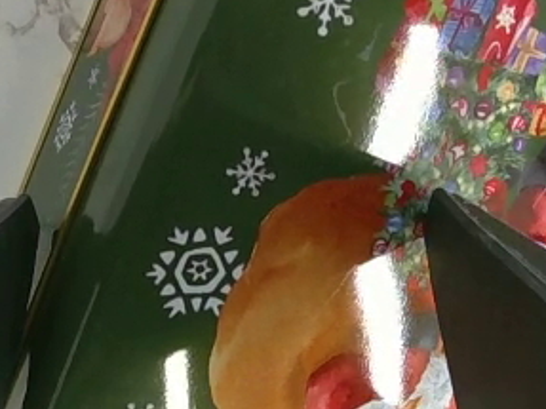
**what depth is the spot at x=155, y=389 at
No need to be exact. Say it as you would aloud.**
Fourteen centimetres.

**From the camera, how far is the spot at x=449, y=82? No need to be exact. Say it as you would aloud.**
Fifteen centimetres.

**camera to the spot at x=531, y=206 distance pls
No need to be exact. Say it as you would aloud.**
Seventeen centimetres.

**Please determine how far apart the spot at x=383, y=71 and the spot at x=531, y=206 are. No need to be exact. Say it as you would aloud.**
Five centimetres.

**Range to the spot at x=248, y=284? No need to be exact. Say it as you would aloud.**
Fourteen centimetres.

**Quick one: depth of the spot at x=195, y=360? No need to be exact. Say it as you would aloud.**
Fourteen centimetres.

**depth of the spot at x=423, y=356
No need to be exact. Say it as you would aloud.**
Seventeen centimetres.

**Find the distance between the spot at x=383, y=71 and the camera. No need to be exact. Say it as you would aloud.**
Fourteen centimetres.

